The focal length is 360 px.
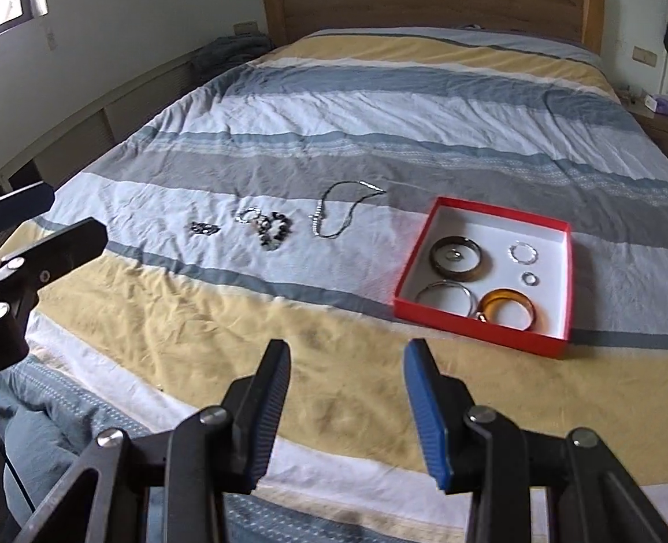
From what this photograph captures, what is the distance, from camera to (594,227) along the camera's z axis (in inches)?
18.08

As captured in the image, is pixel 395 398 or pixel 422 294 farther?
pixel 422 294

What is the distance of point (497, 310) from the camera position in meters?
0.394

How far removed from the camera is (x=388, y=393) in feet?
1.107

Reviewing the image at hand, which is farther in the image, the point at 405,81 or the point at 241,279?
the point at 405,81

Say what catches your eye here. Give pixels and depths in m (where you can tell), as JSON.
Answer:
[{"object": "red tray", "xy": [413, 264], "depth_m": 0.439}, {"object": "beaded ring", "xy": [523, 251]}, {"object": "amber bangle", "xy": [507, 308]}, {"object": "beaded bracelet", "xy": [274, 229]}, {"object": "silver hoop", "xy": [249, 214]}, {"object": "dark bangle", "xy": [457, 259]}]

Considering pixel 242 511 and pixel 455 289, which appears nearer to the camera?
pixel 242 511

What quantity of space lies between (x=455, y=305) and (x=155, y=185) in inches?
25.56

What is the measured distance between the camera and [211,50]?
1.702 m

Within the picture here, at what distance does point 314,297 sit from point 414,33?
140.4cm

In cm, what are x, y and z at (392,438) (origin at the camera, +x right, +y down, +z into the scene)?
(5.4, 15.8, 30.8)

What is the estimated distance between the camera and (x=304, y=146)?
74.3cm

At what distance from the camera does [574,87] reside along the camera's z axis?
3.228ft

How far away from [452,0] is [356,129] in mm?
1253

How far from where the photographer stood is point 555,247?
44.0cm

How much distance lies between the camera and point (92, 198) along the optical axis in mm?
683

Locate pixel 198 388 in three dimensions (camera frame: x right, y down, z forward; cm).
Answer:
(-15.0, 13.0, 36.0)

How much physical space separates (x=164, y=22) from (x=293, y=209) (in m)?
1.789
